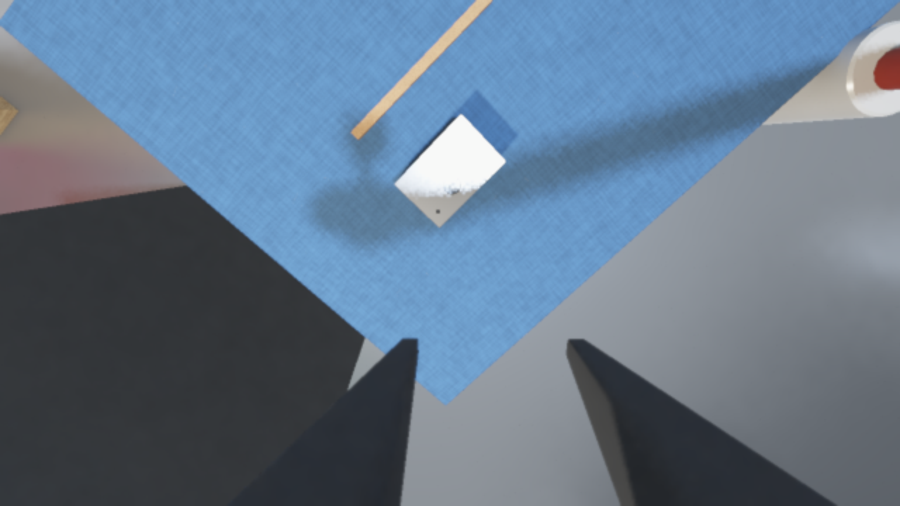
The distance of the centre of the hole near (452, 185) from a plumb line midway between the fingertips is 15 mm.
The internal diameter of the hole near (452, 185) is 17 mm.
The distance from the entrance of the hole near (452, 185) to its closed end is 8 mm.
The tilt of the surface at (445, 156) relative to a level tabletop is 0 deg.
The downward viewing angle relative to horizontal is 75 deg.
